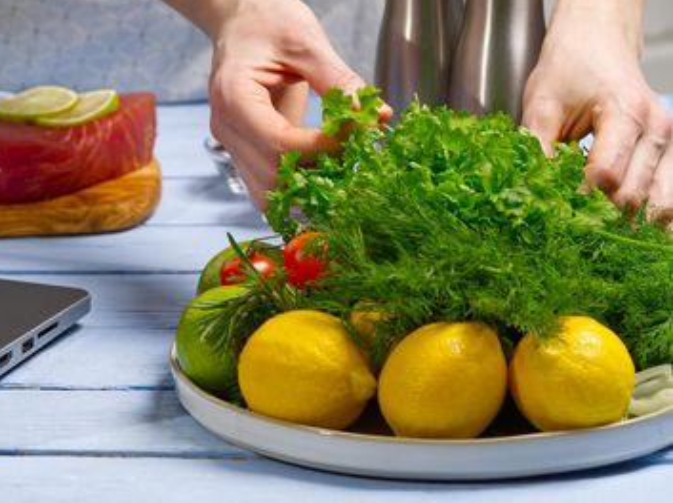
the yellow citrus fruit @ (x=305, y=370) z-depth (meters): 1.541
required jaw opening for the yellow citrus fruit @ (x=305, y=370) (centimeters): 6.5
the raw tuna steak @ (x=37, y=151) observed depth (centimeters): 210.2
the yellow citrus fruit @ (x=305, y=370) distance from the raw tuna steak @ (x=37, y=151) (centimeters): 60.4
